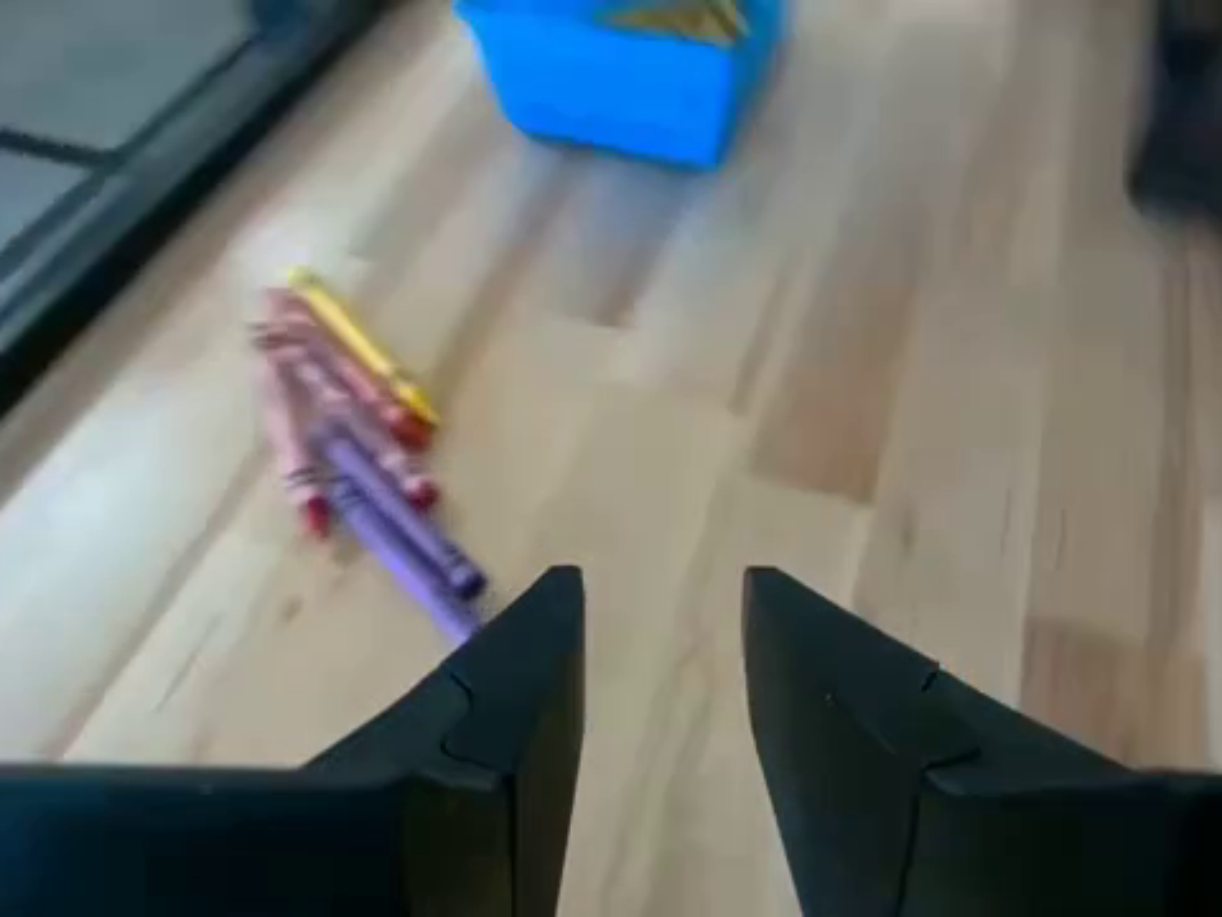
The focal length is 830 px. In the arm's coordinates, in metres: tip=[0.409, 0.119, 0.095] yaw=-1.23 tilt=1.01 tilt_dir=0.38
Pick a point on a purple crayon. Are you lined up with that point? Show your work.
Purple crayon: pixel (449, 561)
Spot straight below the gripper: (676, 824)
Error right in the picture ≈ -0.059 m
Error up in the picture ≈ 0.069 m
Picture right, in the arm's axes = (cos(yaw), sin(yaw)) = (cos(-1.23), sin(-1.23)) = (0.334, -0.942)
Picture up, in the arm's axes = (-sin(yaw), cos(yaw)) = (0.942, 0.334)
Move = error right × picture right + error up × picture up = -0.059 × (0.334, -0.942) + 0.069 × (0.942, 0.334) = (0.045, 0.079) m
New position = tip + move = (0.409, 0.119) + (0.045, 0.079) = (0.454, 0.198) m
Length of the move = √(0.045² + 0.079²) = 0.091 m
Lined up (within 0.02 m)? 0.091 ≥ 0.02, so no
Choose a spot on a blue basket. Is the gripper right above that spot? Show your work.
Blue basket: pixel (640, 92)
Spot straight below the gripper: (676, 824)
Error right in the picture ≈ 0.000 m
Error up in the picture ≈ 0.243 m
Picture right, in the arm's axes = (cos(yaw), sin(yaw)) = (cos(-1.23), sin(-1.23)) = (0.334, -0.942)
Picture up, in the arm's axes = (-sin(yaw), cos(yaw)) = (0.942, 0.334)
Move = error right × picture right + error up × picture up = 0.000 × (0.334, -0.942) + 0.243 × (0.942, 0.334) = (0.229, 0.081) m
New position = tip + move = (0.409, 0.119) + (0.229, 0.081) = (0.638, 0.200) m
Length of the move = √(0.229² + 0.081²) = 0.243 m
Lined up (within 0.02 m)? 0.243 ≥ 0.02, so no
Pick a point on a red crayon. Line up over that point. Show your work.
Red crayon: pixel (301, 475)
Spot straight below the gripper: (676, 824)
Error right in the picture ≈ -0.109 m
Error up in the picture ≈ 0.100 m
Picture right, in the arm's axes = (cos(yaw), sin(yaw)) = (cos(-1.23), sin(-1.23)) = (0.334, -0.942)
Picture up, in the arm's axes = (-sin(yaw), cos(yaw)) = (0.942, 0.334)
Move = error right × picture right + error up × picture up = -0.109 × (0.334, -0.942) + 0.100 × (0.942, 0.334) = (0.058, 0.136) m
New position = tip + move = (0.409, 0.119) + (0.058, 0.136) = (0.467, 0.255) m
Length of the move = √(0.058² + 0.136²) = 0.148 m
Lined up to begin with (within 0.02 m)? 0.148 ≥ 0.02, so no
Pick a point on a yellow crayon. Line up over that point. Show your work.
Yellow crayon: pixel (324, 304)
Spot straight below the gripper: (676, 824)
Error right in the picture ≈ -0.116 m
Error up in the picture ≈ 0.175 m
Picture right, in the arm's axes = (cos(yaw), sin(yaw)) = (cos(-1.23), sin(-1.23)) = (0.334, -0.942)
Picture up, in the arm's axes = (-sin(yaw), cos(yaw)) = (0.942, 0.334)
Move = error right × picture right + error up × picture up = -0.116 × (0.334, -0.942) + 0.175 × (0.942, 0.334) = (0.126, 0.168) m
New position = tip + move = (0.409, 0.119) + (0.126, 0.168) = (0.535, 0.287) m
Length of the move = √(0.126² + 0.168²) = 0.210 m
Lined up to begin with (within 0.02 m)? 0.210 ≥ 0.02, so no
